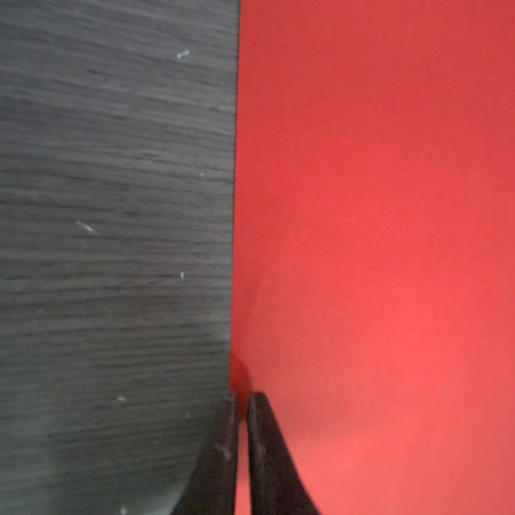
Question: Where do I need to move, side to side and up and down, to be pointing at the red sheet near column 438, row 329?
Answer: right by 7.5 cm, then up by 1.5 cm

Question: how far in front of the tool tip is the red sheet, along the approach
Answer: 2.0 cm

